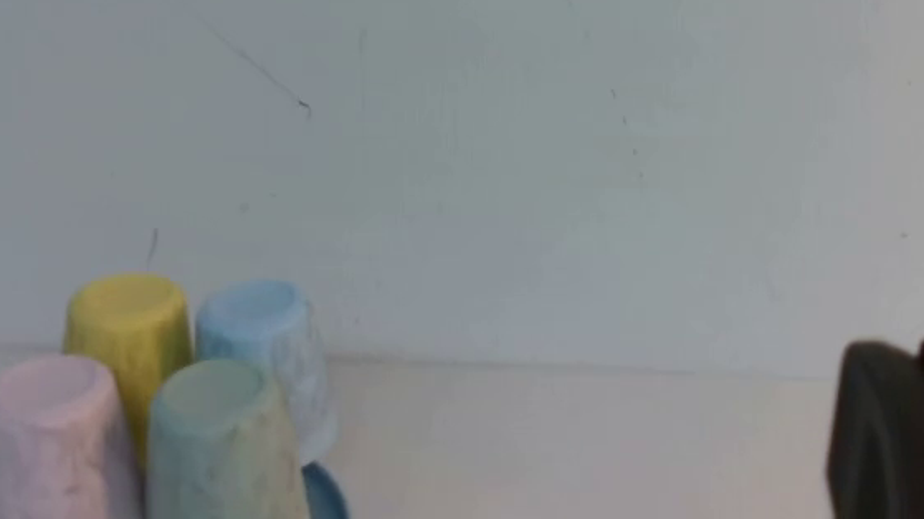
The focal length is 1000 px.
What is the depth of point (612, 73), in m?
0.60
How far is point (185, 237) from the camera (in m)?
0.67
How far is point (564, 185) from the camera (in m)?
0.63
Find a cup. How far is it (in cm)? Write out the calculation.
Position in the image: (258, 321)
Edge pixels: (218, 293), (334, 411)
Size in pixels = √((334 − 218)² + (411 − 293)²) = 165 px
Real size ≈ 8.9 cm
Distance from the camera = focal length × real size ÷ size in pixels = 1000 × 8.9 ÷ 165 = 53.9 cm
